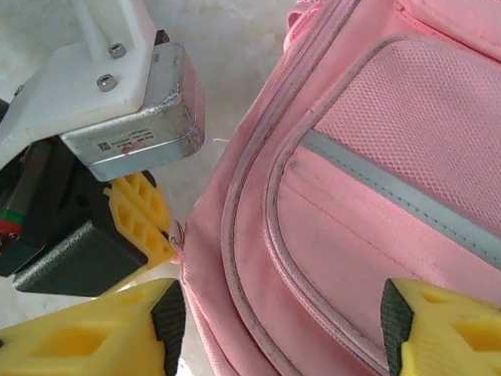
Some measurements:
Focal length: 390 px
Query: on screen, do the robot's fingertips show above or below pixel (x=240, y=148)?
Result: below
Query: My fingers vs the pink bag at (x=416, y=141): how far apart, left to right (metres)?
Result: right: 0.060 m
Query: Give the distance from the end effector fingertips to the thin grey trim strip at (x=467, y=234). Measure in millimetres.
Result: 96 mm
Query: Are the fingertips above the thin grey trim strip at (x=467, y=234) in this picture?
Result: no
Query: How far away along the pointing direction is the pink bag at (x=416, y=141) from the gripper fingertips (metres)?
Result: 0.088 m
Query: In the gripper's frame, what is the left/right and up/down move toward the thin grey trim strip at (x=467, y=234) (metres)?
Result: right: 0.074 m, down: 0.025 m
